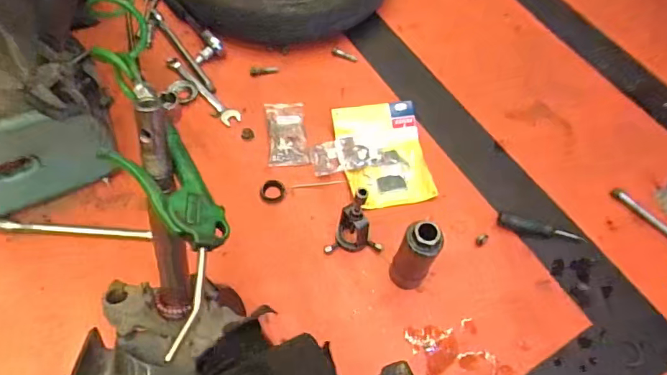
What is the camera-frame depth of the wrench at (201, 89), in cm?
85.9
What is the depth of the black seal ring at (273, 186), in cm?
76.2
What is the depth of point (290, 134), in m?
0.808
